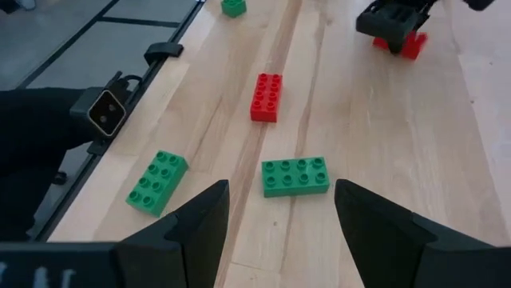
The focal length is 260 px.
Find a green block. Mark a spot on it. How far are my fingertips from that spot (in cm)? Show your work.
Where the fingertips would meet: at (280, 189), depth ≈ 10.9 cm
Green block: at (148, 198), depth ≈ 25.0 cm
Forward = object depth − fingertip depth = 25.0 − 10.9 = 14.1 cm
Right of the fingertips ≈ -11.5 cm
Down from the fingertips ≈ 3.3 cm
Straight-line distance = √(forward² + right² + down²) = √(14.1² + (-11.5)² + 3.3²) = 18.5 cm
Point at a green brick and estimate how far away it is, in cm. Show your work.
Location: (295, 177)
Opposite edges: (263, 179), (327, 174)
Apparent span = √((327 − 263)² + (179 − 174)²) = 64 px
Actual span ≈ 6.2 cm
Distance from the camera = focal length × actual span ÷ apparent span = 260 × 6.2 ÷ 64 = 25.2 cm
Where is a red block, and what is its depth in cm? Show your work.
Location: (265, 99)
Opposite edges: (253, 95), (279, 99)
Apparent span = √((279 − 253)² + (99 − 95)²) = 26 px
Actual span ≈ 3.2 cm
Distance from the camera = focal length × actual span ÷ apparent span = 260 × 3.2 ÷ 26 = 32.0 cm
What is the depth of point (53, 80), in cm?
182.6
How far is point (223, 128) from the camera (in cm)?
31.4
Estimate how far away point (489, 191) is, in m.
0.244
